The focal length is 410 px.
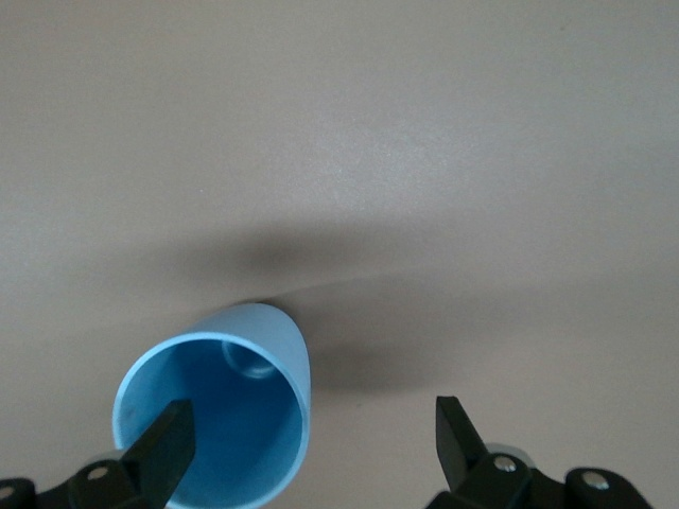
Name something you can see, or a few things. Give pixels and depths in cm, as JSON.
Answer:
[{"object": "cup", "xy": [211, 424], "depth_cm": 22.2}]

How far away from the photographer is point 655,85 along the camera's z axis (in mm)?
252

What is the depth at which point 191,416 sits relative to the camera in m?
0.15

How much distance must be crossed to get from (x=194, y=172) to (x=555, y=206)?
23.0cm

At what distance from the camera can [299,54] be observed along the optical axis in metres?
0.25

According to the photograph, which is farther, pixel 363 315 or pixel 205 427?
pixel 363 315

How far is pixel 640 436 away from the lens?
0.28m

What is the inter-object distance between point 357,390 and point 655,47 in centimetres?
28.5

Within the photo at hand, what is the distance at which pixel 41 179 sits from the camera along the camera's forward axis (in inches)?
10.16

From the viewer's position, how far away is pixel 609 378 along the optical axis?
0.895 feet

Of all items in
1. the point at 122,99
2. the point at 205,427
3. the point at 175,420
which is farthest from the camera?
the point at 122,99

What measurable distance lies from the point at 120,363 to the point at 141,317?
3.5cm

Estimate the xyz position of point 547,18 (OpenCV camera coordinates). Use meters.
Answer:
(0.125, -0.145, 0.248)

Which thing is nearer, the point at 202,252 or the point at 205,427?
the point at 205,427

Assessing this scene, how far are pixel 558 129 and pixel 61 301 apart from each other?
0.34 meters

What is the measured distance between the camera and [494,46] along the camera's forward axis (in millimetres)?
250

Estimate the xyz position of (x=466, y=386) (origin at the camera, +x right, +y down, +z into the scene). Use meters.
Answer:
(0.083, 0.087, 0.273)

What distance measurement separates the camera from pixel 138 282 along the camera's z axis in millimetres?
266
